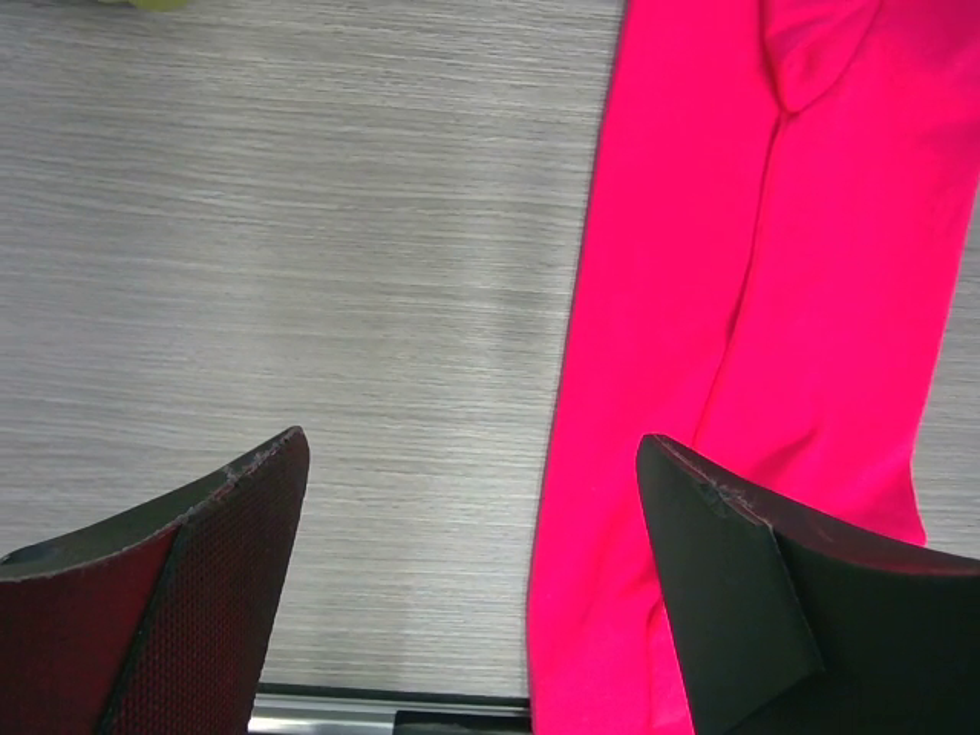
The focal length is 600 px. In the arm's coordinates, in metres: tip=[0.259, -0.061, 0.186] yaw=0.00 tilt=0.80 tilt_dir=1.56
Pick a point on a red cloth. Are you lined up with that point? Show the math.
Red cloth: at (787, 164)
Where the gripper would land if lowered straight down: (475, 379)
Error right in the image ≈ 0.161 m
Error up in the image ≈ 0.113 m
Image right, in the arm's axes = (cos(yaw), sin(yaw)) = (cos(0.00), sin(0.00)) = (1.000, 0.000)
Image up, in the arm's axes = (-sin(yaw), cos(yaw)) = (0.000, 1.000)
Move = error right × image right + error up × image up = 0.161 × (1.000, 0.000) + 0.113 × (0.000, 1.000) = (0.161, 0.113) m
Target = tip + move = (0.259, -0.061) + (0.161, 0.113) = (0.420, 0.052) m
Length of the move = √(0.161² + 0.113²) = 0.197 m
Lined up (within 0.02 m)? 0.197 ≥ 0.02, so no
